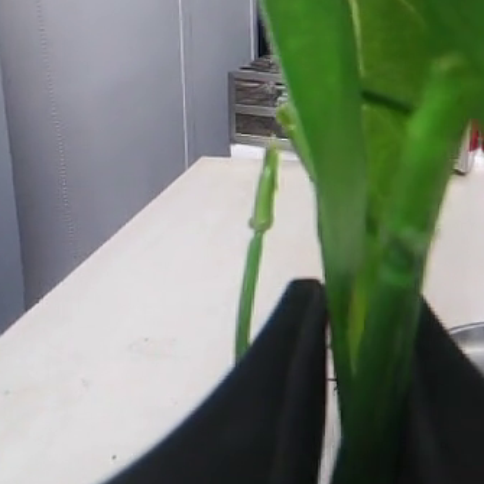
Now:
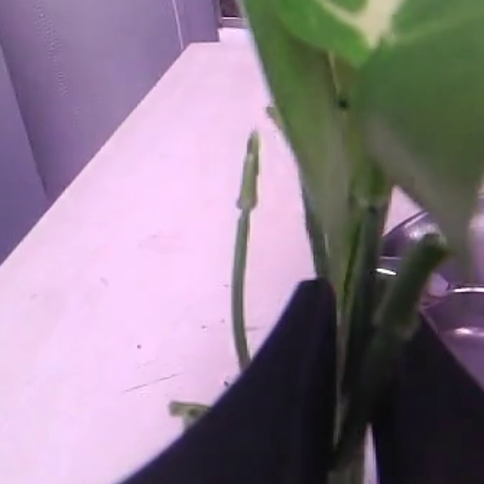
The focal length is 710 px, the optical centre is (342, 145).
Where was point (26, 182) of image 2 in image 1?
[11, 290]
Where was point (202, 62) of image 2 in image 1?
[210, 175]
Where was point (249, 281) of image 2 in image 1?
hidden
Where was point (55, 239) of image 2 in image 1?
[38, 335]
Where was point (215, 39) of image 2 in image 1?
[226, 154]
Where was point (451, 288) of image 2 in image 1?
hidden
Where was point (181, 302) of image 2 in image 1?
[166, 412]
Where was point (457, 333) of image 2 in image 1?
hidden
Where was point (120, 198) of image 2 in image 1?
[113, 298]
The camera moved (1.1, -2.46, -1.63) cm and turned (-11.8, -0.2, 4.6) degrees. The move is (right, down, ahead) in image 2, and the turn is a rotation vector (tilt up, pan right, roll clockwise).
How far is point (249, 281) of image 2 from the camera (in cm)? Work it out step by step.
Match in image 1: hidden, so can't triangulate
Depth by eye ≈ 43.4 cm
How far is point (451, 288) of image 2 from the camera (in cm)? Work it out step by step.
Match in image 1: hidden, so can't triangulate
Depth by eye ≈ 39.6 cm
